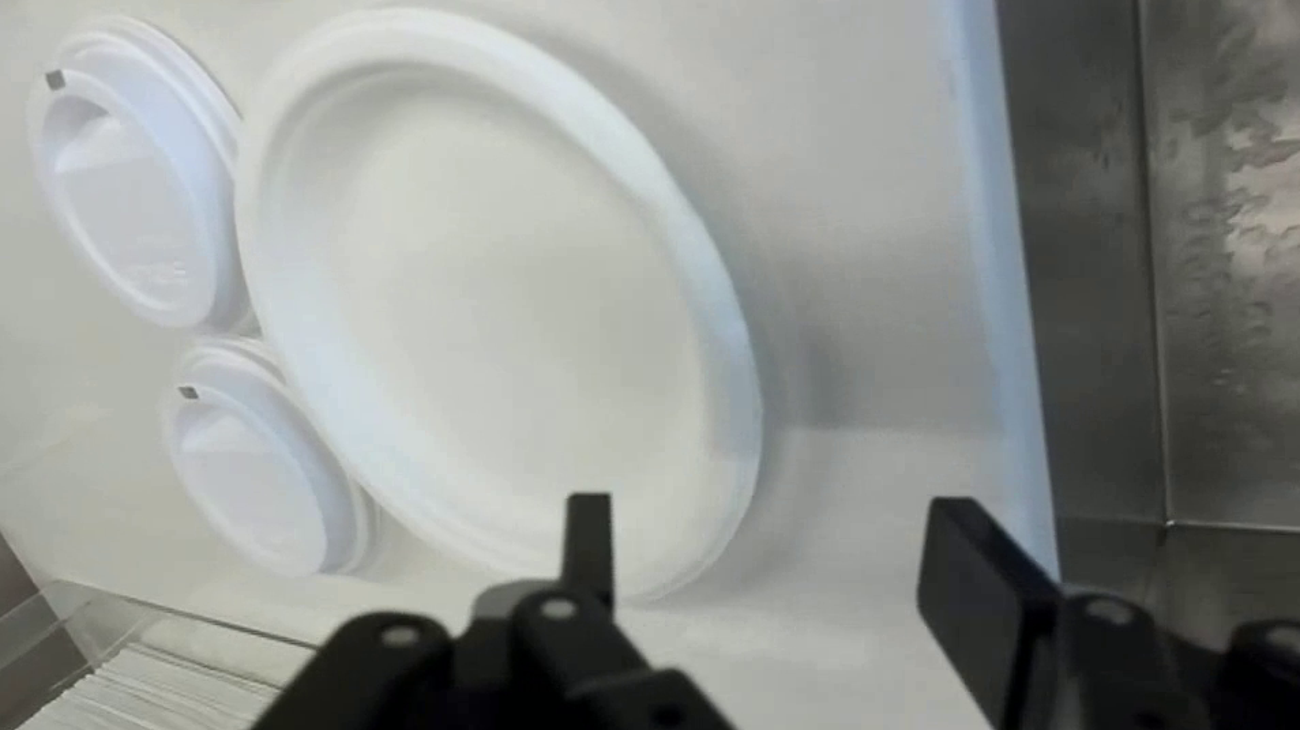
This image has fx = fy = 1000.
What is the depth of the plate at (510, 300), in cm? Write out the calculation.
Physical size ~ 14.8 cm
Edge pixels: (318, 32), (680, 586)
Size in pixels = sqrt((680 - 318)**2 + (586 - 32)**2) = 662 px
Depth = focal length * physical size / size in pixels = 1000 * 14.8 / 662 = 22.4 cm
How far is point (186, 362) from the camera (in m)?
0.313
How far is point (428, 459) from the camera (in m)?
0.277
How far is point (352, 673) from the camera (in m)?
0.109
